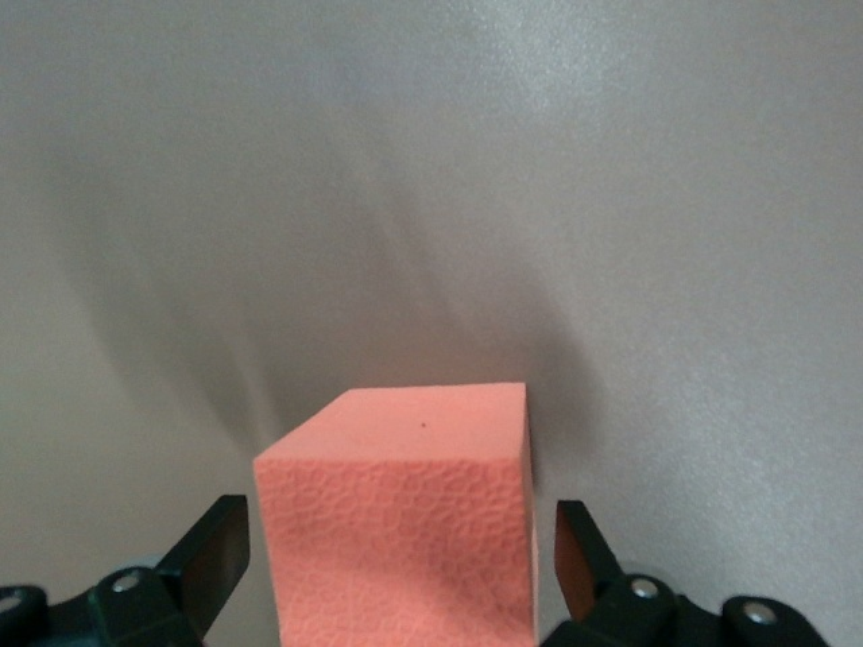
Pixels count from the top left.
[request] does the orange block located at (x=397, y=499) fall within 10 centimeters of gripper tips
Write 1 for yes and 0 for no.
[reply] 1
